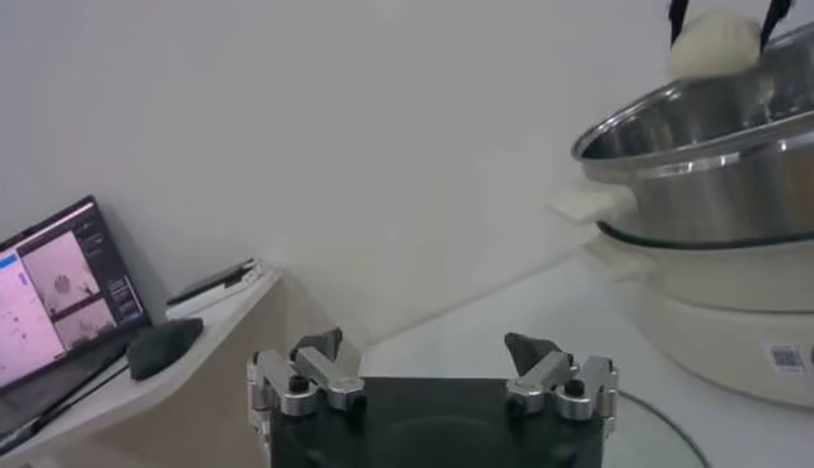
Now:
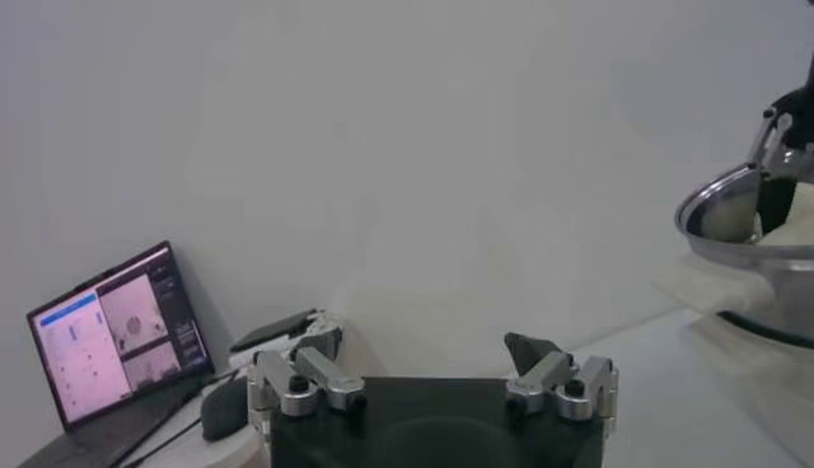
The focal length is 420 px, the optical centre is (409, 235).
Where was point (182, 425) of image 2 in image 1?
[114, 370]
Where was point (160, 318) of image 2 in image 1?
[91, 275]
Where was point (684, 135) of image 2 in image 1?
[599, 79]
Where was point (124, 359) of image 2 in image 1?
[54, 319]
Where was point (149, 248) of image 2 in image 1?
[71, 205]
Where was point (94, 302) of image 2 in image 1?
[16, 262]
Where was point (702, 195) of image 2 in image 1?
[600, 128]
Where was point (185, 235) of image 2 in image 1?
[110, 192]
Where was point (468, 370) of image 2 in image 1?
[404, 312]
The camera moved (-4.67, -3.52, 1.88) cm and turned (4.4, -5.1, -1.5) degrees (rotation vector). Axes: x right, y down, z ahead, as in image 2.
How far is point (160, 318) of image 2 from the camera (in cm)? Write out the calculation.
Same point in image 1: (91, 275)
Lens distortion: small
Corrected for the turn = (91, 275) rotated by (-4.4, 5.1, 1.5) degrees = (142, 297)
Shift in y = 297 - 318 = -21 px
Pixels from centre = 297 - 235 = 62 px
Depth = (focal length * move down - pixels from centre * move ahead) / shift = (420 * (-3.52) - 62 * 1.88) / (-21) = (-1478.4 - 116.56) / (-21) = -1594.96 / (-21) = 76.0 cm
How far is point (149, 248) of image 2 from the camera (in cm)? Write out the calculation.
Same point in image 1: (71, 205)
Lens distortion: small
Corrected for the turn = (71, 205) rotated by (-4.4, 5.1, 1.5) degrees = (130, 230)
Shift in x = 130 - 149 = -19 px
Pixels from centre = 130 - 409 = -279 px
Depth = (focal length * move right - pixels from centre * move ahead) / shift = (420 * (-4.67) - (-279) * 1.88) / (-19) = (-1961.4 - (-524.52)) / (-19) = -1436.88 / (-19) = 75.6 cm
